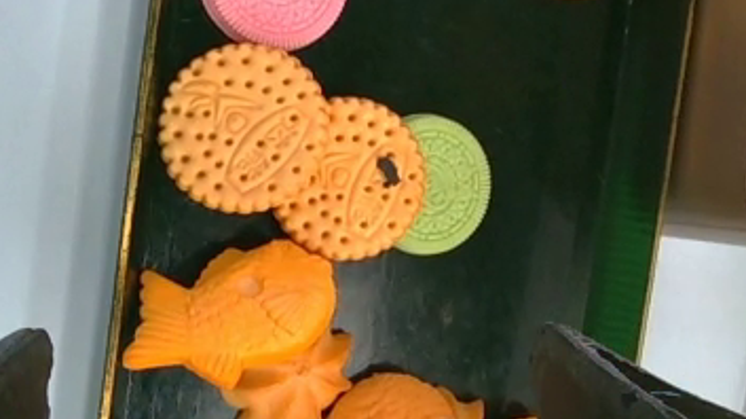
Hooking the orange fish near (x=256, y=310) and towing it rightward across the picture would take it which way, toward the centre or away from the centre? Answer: toward the centre
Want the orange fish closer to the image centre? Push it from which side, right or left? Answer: left
